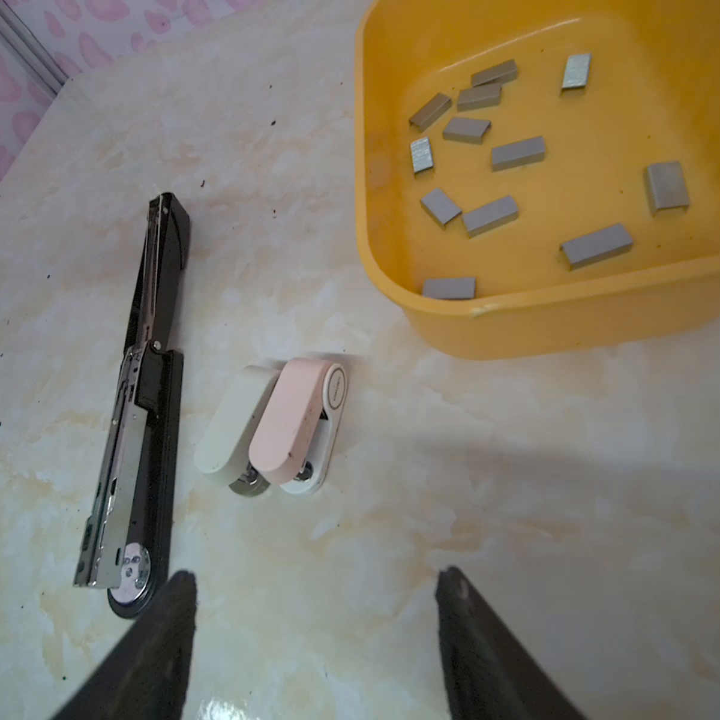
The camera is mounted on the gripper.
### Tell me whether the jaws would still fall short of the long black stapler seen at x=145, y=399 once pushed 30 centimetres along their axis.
No

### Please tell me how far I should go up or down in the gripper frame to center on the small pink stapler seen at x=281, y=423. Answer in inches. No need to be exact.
Down 1 inch

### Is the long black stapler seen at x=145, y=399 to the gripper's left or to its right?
Left

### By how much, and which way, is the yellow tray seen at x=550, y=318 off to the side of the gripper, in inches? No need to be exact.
Right 3 inches

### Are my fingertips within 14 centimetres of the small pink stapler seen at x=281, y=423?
Yes

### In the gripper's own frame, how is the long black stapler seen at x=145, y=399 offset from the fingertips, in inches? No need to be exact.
Left 4 inches, down 2 inches and forward 6 inches

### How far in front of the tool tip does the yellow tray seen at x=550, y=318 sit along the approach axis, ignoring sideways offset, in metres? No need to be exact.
Approximately 0.07 metres

